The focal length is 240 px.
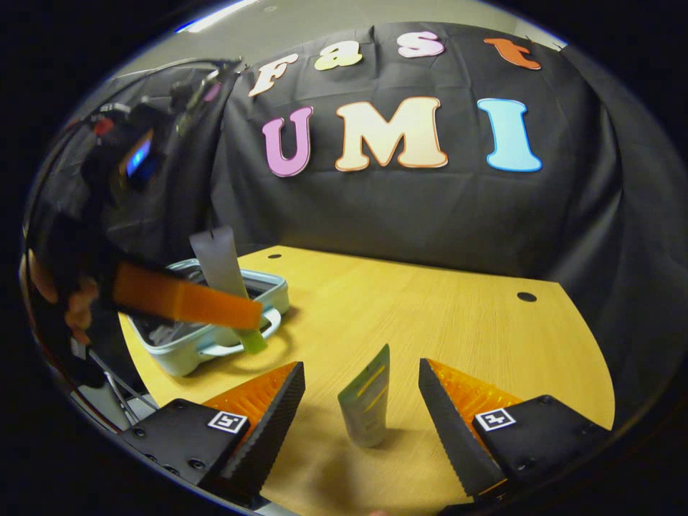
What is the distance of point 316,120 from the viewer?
0.676 meters

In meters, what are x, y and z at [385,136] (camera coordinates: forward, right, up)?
(0.609, 0.120, 0.429)

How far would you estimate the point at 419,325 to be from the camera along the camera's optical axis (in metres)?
0.401

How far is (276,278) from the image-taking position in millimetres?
459

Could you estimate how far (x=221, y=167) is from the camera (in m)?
0.927

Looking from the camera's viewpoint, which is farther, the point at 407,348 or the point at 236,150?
the point at 236,150

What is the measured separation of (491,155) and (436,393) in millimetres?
692

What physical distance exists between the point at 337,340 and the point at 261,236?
0.689m

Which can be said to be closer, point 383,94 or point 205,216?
point 383,94

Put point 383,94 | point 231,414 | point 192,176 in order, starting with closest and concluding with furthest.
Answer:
point 231,414 < point 383,94 < point 192,176

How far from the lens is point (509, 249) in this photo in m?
0.556

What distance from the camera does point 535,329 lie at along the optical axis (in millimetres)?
320

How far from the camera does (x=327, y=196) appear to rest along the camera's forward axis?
0.744 m

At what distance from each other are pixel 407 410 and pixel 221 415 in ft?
0.812

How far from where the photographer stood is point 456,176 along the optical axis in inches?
22.25

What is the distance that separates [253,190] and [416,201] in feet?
2.130

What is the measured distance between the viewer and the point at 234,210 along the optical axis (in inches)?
36.68

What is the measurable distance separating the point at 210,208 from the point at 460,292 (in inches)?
44.58

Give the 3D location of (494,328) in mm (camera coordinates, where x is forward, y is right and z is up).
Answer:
(356, 291, -156)

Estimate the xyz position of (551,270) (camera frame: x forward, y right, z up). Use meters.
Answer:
(0.506, 0.658, -0.040)

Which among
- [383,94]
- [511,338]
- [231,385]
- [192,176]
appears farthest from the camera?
[192,176]

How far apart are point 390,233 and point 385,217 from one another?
0.059 metres

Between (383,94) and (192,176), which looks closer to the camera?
(383,94)
